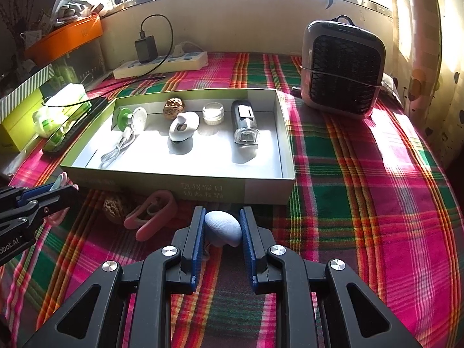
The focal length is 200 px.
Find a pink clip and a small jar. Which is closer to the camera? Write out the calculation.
Pink clip: at (160, 206), depth ≈ 15.6 cm
Small jar: at (214, 110), depth ≈ 23.8 cm
Depths: 15.6 < 23.8
Answer: pink clip
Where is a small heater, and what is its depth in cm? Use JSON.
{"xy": [342, 67], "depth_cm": 19.1}
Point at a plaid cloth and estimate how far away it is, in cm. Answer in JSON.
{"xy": [372, 202], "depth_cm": 15.0}
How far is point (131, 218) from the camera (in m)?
0.146
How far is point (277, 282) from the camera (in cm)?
6.3
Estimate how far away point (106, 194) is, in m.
0.184
